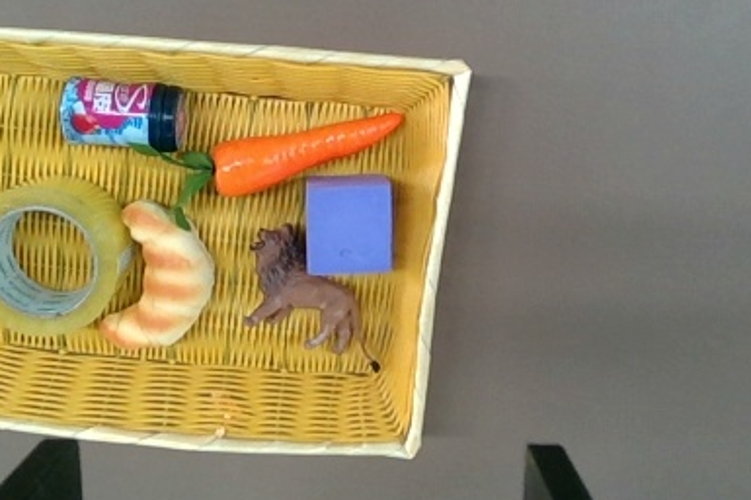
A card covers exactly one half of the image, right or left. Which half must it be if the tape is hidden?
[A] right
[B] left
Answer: [B]
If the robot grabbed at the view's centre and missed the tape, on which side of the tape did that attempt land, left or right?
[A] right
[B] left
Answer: [A]
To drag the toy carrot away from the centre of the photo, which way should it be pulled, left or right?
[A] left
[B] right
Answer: [A]
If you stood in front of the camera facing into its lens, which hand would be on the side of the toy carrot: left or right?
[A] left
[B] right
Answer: [B]
